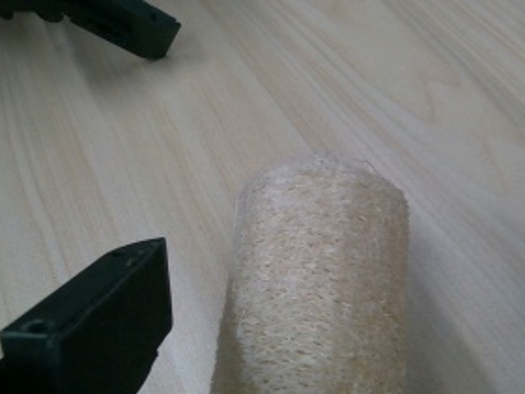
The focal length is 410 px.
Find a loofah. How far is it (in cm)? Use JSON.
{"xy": [307, 387], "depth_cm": 8.3}
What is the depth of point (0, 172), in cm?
17.7
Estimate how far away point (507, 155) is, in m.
0.16
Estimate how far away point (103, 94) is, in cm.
19.1
